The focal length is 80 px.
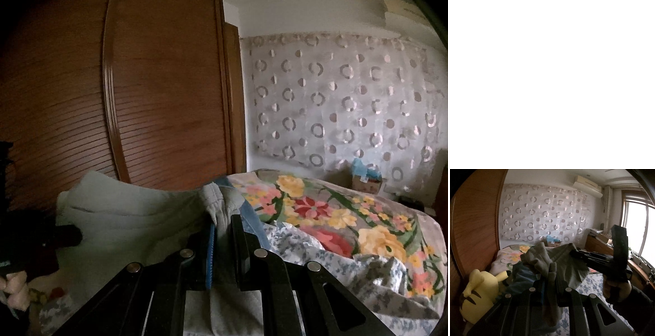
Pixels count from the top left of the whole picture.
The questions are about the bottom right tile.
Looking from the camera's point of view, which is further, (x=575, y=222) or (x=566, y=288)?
(x=575, y=222)

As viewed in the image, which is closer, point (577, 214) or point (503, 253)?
point (503, 253)

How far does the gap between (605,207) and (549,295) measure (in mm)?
2466

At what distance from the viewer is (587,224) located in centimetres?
188.8

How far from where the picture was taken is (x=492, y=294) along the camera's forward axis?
1.003 feet

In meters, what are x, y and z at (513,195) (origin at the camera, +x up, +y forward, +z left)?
(1.382, 1.269, 0.846)

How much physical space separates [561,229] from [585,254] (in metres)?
1.843

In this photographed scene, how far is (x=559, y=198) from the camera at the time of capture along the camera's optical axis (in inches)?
58.81

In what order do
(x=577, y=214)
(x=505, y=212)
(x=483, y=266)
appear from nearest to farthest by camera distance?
(x=483, y=266), (x=505, y=212), (x=577, y=214)

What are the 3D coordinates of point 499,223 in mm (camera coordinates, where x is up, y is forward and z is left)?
(781, 1501, 1227)

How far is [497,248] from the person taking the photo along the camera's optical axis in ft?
2.928

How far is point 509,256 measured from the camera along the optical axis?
0.795 metres

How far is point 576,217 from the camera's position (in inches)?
69.27

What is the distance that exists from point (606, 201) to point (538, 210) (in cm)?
184.6

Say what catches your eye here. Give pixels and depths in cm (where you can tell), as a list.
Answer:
- yellow plush toy [480,294]
- wooden desk [601,245]: 158.3 cm

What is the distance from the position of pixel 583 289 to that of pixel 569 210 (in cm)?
187.2

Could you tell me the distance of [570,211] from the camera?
5.528 ft

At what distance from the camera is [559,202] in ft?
5.076
